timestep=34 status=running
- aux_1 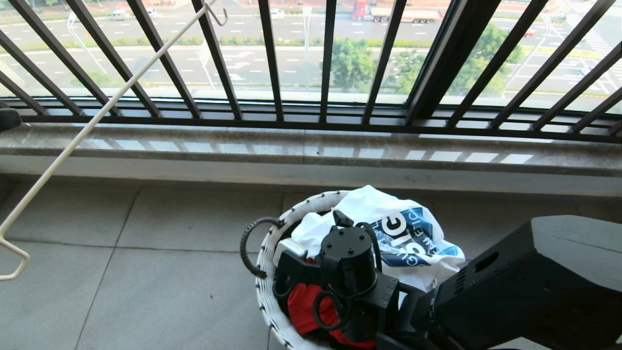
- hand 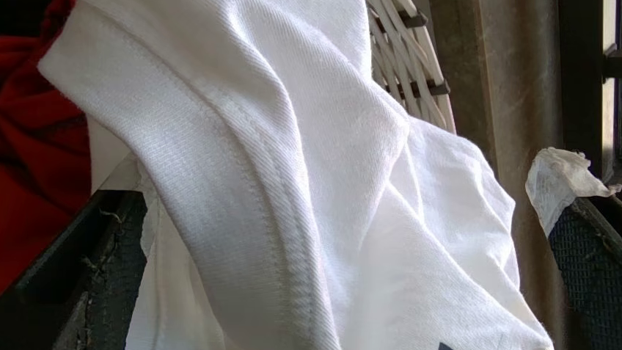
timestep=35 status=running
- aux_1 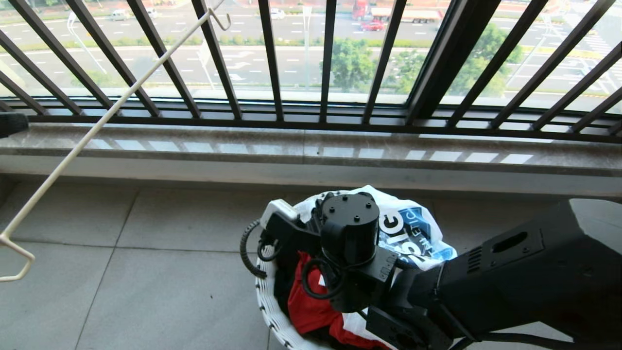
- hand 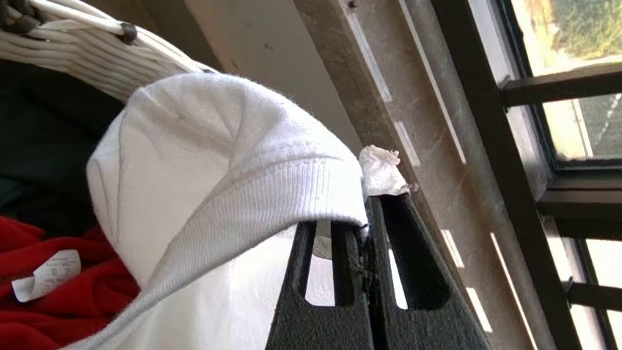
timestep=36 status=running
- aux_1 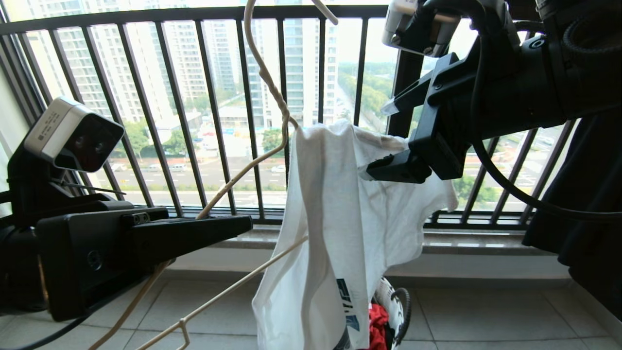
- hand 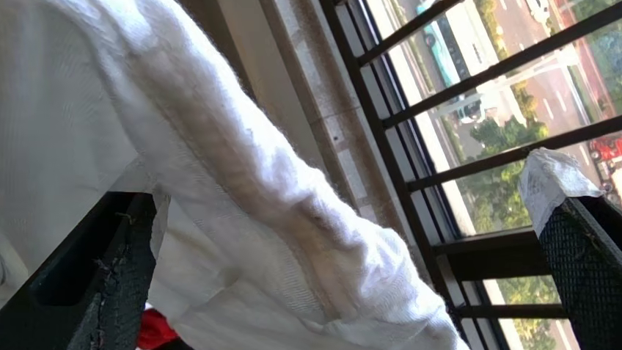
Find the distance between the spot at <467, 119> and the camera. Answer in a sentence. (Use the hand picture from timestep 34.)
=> Its depth is about 39.7 centimetres.
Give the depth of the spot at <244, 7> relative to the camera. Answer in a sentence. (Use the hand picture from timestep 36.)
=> Its depth is about 101.5 centimetres.
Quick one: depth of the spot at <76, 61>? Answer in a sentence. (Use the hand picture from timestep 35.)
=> The depth is 20.5 centimetres.
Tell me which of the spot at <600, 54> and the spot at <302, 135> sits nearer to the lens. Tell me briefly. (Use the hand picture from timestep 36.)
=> The spot at <600, 54>, by the look of it.
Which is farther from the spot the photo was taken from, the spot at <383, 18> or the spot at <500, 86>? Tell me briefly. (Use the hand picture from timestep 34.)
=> Looks like the spot at <500, 86>.
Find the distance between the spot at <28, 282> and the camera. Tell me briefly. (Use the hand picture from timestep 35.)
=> Close to 18.1 centimetres.
